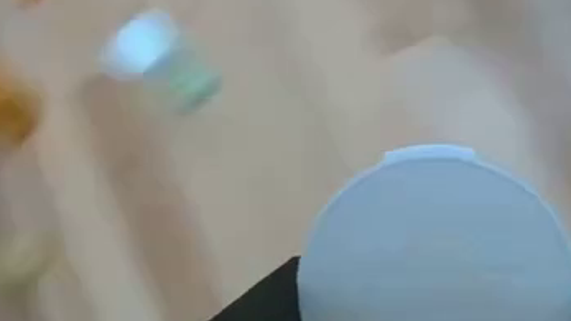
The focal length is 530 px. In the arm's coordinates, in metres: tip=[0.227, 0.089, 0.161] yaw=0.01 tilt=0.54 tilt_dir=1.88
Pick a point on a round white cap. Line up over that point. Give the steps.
Round white cap: pixel (436, 283)
Going straight down, the gripper lands at: (413, 276)
Gap right in the image ≈ 0.005 m
Gap up in the image ≈ 0.000 m
Image right, in the arm's axes = (cos(yaw), sin(yaw)) = (cos(0.01), sin(0.01)) = (1.000, 0.010)
Image up, in the arm's axes = (-sin(yaw), cos(yaw)) = (-0.010, 1.000)
Move = gap right * image right + gap up * image up = 0.005 * (1.000, 0.010) + 0.000 * (-0.010, 1.000) = (0.005, 0.000) m
New position = tip + move = (0.227, 0.089) + (0.005, 0.000) = (0.232, 0.089) m
Distance to move = sqrt(0.005^2 + 0.000^2) = 0.005 m
Lined up already (within 0.02 m)? 0.005 < 0.02, so yes
